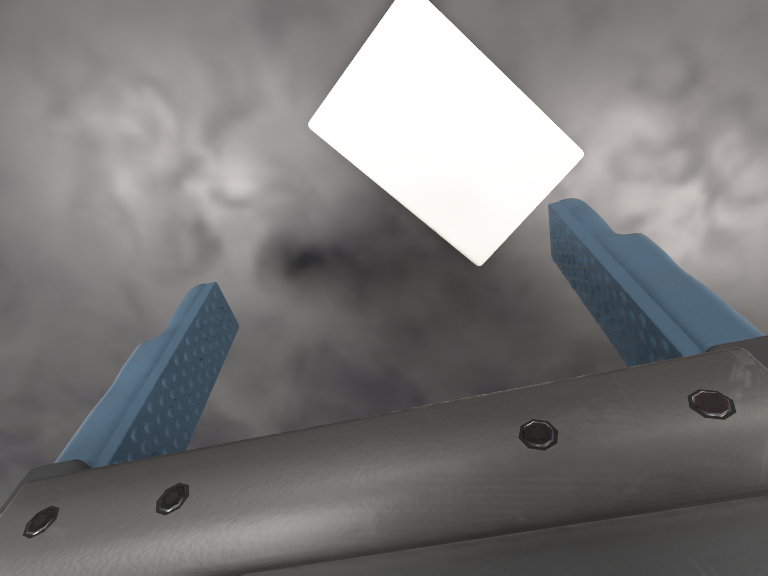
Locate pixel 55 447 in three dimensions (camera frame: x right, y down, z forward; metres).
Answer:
(-0.165, 0.080, 0.228)

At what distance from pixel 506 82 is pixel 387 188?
2.26 inches

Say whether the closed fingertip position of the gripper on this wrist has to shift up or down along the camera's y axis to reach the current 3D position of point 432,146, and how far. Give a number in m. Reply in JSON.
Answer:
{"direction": "up", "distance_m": 0.048}

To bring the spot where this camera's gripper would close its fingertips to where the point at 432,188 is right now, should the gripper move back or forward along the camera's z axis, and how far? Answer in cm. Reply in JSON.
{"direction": "forward", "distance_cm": 2.6}

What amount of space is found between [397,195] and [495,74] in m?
0.056

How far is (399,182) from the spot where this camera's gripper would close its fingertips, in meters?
0.043

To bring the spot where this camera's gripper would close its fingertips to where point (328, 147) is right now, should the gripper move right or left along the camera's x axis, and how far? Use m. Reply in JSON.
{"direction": "left", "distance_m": 0.021}

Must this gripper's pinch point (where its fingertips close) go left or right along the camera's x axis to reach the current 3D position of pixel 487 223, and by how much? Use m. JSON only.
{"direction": "right", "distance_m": 0.042}

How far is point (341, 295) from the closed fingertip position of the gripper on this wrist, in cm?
5.1

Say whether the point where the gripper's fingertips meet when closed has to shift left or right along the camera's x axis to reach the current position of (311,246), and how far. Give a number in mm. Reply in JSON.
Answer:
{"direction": "left", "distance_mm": 30}

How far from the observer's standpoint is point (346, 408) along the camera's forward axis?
221mm

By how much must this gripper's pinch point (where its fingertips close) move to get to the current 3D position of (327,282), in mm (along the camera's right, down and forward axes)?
(-24, 4, 45)

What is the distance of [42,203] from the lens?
0.604 feet

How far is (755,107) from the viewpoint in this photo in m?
0.173

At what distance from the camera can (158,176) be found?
181mm

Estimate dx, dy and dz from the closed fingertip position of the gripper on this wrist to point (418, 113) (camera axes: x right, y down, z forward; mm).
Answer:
(13, -58, 16)

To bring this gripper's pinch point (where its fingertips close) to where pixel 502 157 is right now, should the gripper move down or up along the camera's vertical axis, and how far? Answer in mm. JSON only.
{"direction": "up", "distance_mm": 44}

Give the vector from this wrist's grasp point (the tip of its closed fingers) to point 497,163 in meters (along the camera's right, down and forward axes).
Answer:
(0.044, -0.042, 0.022)

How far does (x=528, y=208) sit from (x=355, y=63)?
0.086 metres

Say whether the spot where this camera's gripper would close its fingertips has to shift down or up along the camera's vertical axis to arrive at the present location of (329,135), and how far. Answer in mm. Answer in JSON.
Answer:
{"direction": "up", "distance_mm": 51}
